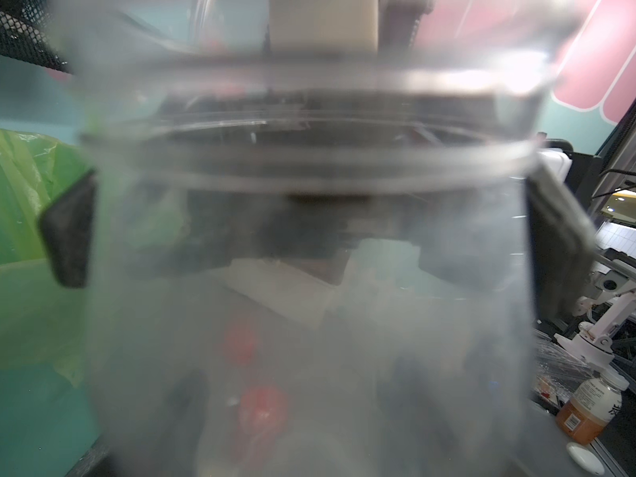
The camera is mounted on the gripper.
<question>how far is point (618, 398) from point (535, 318) in real life</question>
<answer>About 89.6 cm.</answer>
<question>Tell me which of point (16, 275) and point (564, 98) sits nearer to the lens.</question>
<answer>Point (16, 275).</answer>
<question>Camera-to-point (483, 387) range?</question>
<answer>About 6.0 cm.</answer>
<question>need distance point (564, 98) to point (483, 387)</question>
<answer>About 86.9 cm.</answer>
